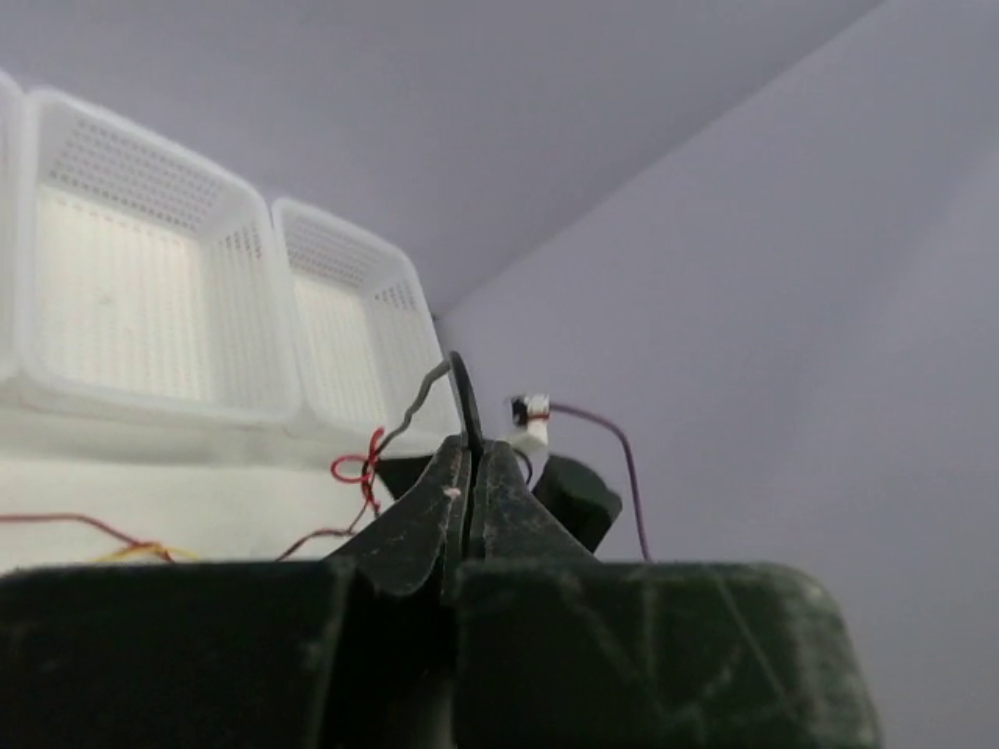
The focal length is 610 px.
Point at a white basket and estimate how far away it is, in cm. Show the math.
Pixel: (153, 303)
Edge pixels: (18, 252), (284, 263)
Apparent span = sqrt((284 - 18)**2 + (263 - 252)**2) = 266 px
Real span ~ 28.3 cm
Distance from the camera = focal length * real span / apparent span = 610 * 28.3 / 266 = 64.9 cm
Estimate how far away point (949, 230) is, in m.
0.712
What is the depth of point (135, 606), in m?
0.033
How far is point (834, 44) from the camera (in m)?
0.827
